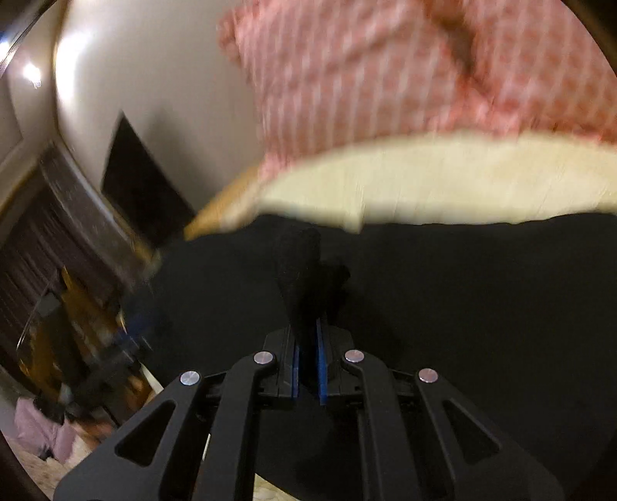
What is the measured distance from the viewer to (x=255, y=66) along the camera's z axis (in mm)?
381

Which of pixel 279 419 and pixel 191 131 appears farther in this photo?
pixel 191 131

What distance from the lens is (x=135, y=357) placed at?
0.148 meters

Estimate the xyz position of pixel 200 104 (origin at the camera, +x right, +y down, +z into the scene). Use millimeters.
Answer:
(-353, -481, 618)

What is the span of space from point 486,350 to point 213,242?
35.0 centimetres

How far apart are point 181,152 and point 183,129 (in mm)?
129

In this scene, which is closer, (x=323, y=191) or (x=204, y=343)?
(x=204, y=343)

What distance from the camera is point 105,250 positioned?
84.90 inches

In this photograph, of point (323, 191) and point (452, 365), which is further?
point (323, 191)

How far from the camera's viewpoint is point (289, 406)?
0.067m

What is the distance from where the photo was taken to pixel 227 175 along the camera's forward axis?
0.829 metres

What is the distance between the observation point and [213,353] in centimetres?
19.3

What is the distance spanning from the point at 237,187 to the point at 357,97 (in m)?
0.413

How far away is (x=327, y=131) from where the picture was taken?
0.385 meters

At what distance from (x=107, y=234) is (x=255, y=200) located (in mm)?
2930

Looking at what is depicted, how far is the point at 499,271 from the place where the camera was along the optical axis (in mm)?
114

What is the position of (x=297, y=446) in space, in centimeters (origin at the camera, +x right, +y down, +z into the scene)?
(-0.6, 11.2, 10.1)
